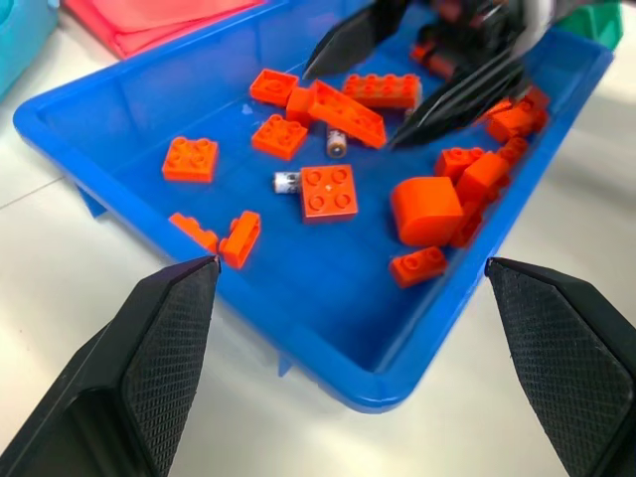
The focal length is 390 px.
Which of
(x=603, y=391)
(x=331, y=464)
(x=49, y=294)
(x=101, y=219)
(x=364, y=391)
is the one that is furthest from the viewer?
(x=101, y=219)

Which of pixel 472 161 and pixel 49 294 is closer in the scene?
pixel 49 294

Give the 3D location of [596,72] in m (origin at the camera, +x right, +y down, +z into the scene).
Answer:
(0.211, -0.127, 0.291)

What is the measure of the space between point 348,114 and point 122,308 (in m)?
0.246

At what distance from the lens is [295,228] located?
243 mm

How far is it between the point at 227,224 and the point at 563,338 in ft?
0.649

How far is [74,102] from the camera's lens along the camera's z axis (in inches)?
8.44

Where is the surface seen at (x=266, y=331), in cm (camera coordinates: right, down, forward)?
(-1.8, 3.3, 14.1)

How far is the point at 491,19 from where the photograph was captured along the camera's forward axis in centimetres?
18.8

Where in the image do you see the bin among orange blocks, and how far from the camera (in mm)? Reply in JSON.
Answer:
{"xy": [328, 190], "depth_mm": 233}

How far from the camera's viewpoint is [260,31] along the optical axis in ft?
0.966

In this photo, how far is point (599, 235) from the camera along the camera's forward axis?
0.883 ft

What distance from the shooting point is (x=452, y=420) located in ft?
0.606

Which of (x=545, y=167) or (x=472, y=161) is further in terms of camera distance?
(x=472, y=161)

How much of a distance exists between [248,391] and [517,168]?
0.200 meters

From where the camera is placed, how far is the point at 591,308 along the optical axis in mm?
69

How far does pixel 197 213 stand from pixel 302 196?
6.6 centimetres

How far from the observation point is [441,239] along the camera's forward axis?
0.236 meters
